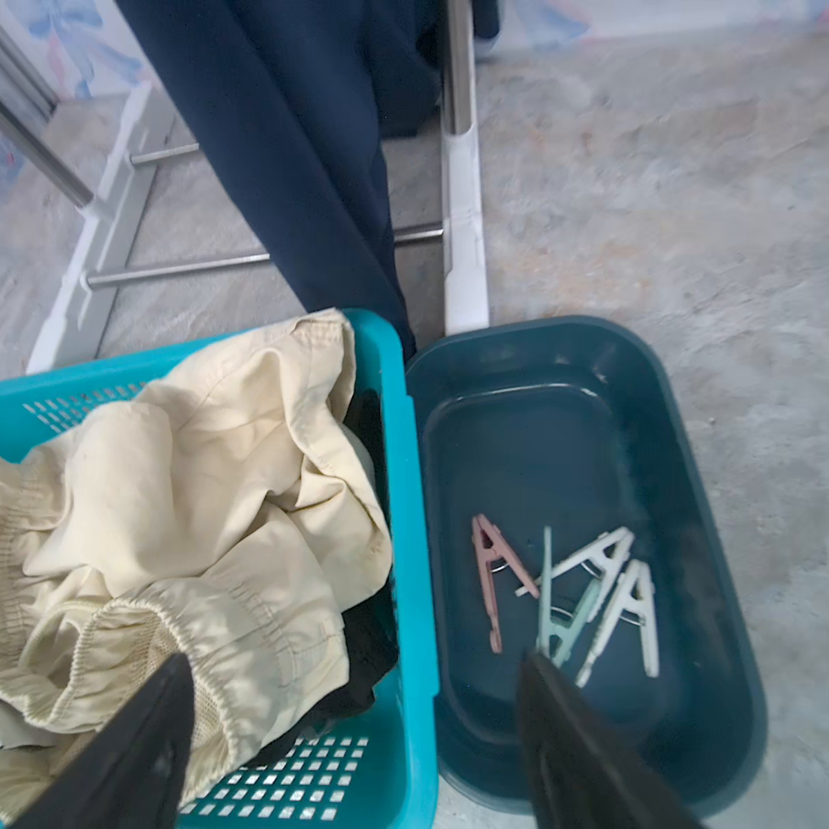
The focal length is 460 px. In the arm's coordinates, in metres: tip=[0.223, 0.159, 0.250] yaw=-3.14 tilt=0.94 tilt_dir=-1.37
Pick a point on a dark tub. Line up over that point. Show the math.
Dark tub: pixel (557, 401)
Going straight down, the gripper lands at: (460, 662)
Gap right in the image ≈ 0.083 m
Gap up in the image ≈ 0.164 m
Image right, in the arm's axes = (cos(yaw), sin(yaw)) = (cos(-3.14), sin(-3.14)) = (-1.000, -0.002)
Image up, in the arm's axes = (-sin(yaw), cos(yaw)) = (0.002, -1.000)
Move = gap right · image right + gap up · image up = 0.083 · (-1.000, -0.002) + 0.164 · (0.002, -1.000) = (-0.083, -0.164) m
Goal = tip + move = (0.223, 0.159) + (-0.083, -0.164) = (0.140, -0.005) m
Distance to move = √((-0.083)² + (-0.164)²) = 0.184 m
Already lined up (within 0.02 m)? 0.184 ≥ 0.02, so no
